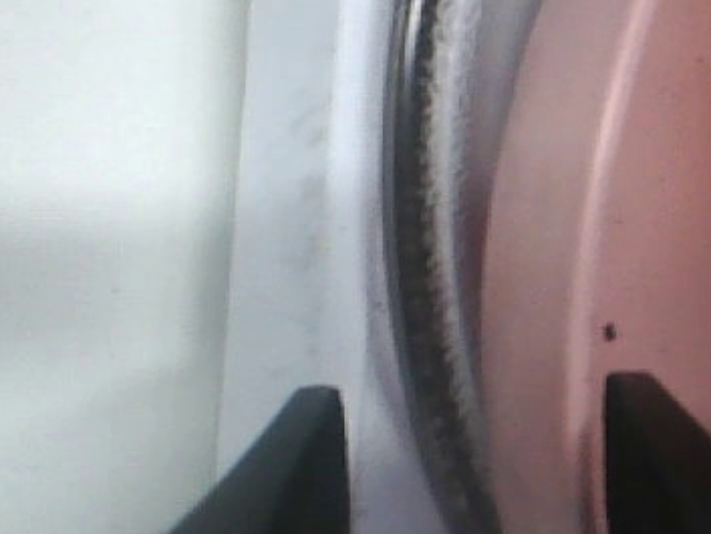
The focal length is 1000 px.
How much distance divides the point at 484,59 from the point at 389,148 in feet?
0.058

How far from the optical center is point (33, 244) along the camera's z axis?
15.5 centimetres

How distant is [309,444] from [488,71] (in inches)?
2.17

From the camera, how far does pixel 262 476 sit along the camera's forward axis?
9.4cm

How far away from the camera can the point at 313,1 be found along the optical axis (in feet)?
0.429

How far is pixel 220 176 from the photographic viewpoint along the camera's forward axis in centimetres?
17.0

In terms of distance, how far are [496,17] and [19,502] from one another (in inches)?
3.97

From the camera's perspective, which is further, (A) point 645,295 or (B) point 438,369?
(A) point 645,295

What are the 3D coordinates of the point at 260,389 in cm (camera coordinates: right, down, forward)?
(-1.3, 1.7, 14.7)

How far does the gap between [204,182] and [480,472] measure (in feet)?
0.218

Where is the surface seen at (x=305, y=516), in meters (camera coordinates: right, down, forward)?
(-0.005, 0.026, 0.111)

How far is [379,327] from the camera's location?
0.136m

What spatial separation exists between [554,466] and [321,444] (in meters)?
0.027

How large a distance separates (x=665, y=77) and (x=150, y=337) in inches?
3.61

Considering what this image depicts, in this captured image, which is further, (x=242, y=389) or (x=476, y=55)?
(x=242, y=389)

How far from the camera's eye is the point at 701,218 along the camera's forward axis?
16.1 centimetres

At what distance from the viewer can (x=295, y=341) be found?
13.9 cm

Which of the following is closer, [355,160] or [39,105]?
[355,160]

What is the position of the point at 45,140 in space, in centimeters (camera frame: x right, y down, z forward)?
(-4.5, -1.9, 15.3)

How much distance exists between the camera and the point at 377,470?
14.2 centimetres

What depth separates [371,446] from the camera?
0.141 meters
